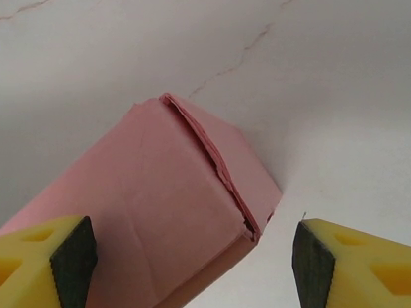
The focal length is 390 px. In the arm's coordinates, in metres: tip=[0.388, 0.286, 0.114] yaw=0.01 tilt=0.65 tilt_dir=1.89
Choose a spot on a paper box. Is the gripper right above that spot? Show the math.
Paper box: pixel (160, 207)
Where the gripper would land: (195, 236)
Offset right in the image ≈ -0.010 m
Offset up in the image ≈ 0.006 m
Image right, in the arm's axes = (cos(yaw), sin(yaw)) = (cos(0.01), sin(0.01)) = (1.000, 0.010)
Image up, in the arm's axes = (-sin(yaw), cos(yaw)) = (-0.010, 1.000)
Move = offset right · image right + offset up · image up = -0.010 · (1.000, 0.010) + 0.006 · (-0.010, 1.000) = (-0.010, 0.006) m
Goal = tip + move = (0.388, 0.286) + (-0.010, 0.006) = (0.378, 0.292) m
Length of the move = √((-0.010)² + 0.006²) = 0.012 m
Lined up (within 0.02 m)? 0.012 < 0.02, so yes
